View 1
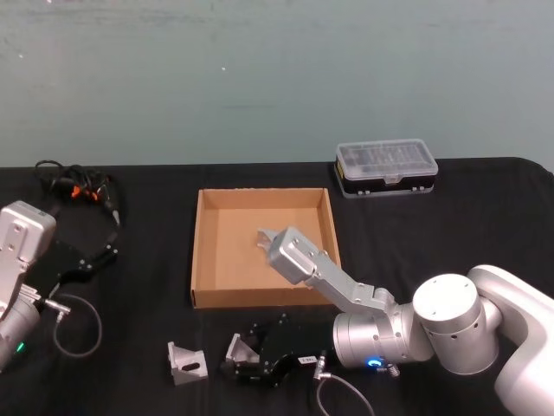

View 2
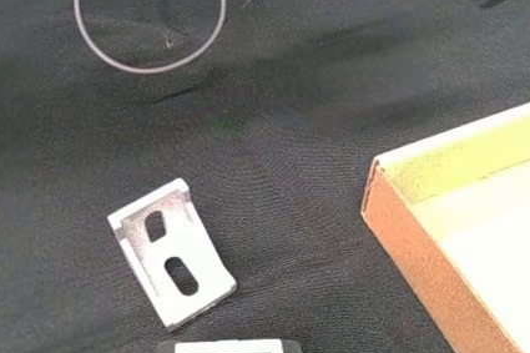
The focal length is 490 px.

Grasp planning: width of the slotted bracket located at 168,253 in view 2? around 3.7 cm
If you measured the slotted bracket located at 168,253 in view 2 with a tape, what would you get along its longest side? around 5.5 cm
